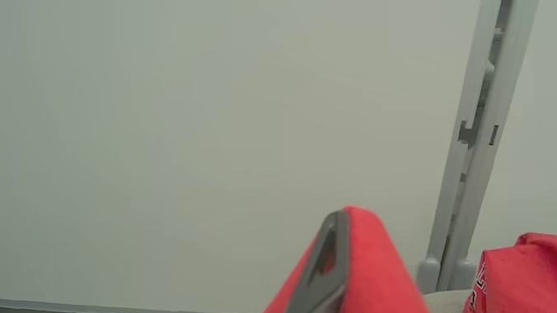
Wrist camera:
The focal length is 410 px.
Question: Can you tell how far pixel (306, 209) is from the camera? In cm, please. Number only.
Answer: 70

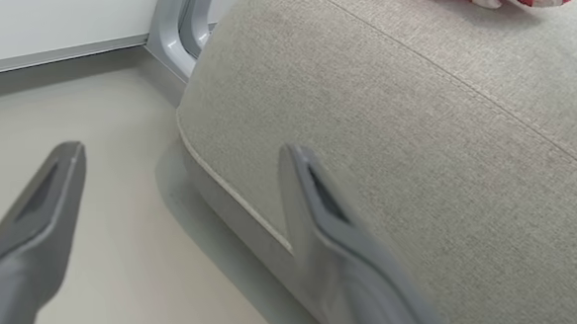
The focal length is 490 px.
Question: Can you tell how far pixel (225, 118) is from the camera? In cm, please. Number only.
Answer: 47

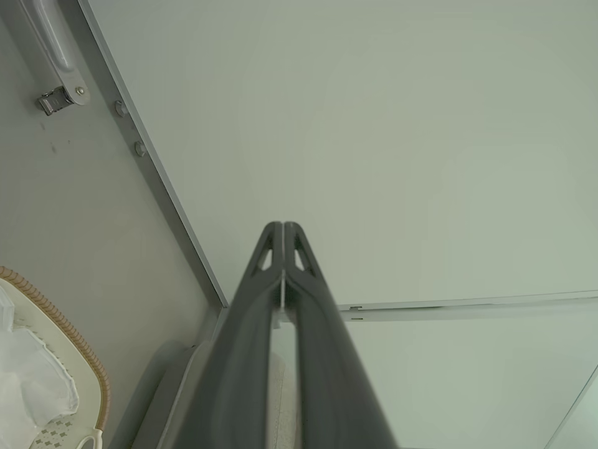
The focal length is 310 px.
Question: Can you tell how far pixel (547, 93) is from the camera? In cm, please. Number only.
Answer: 52

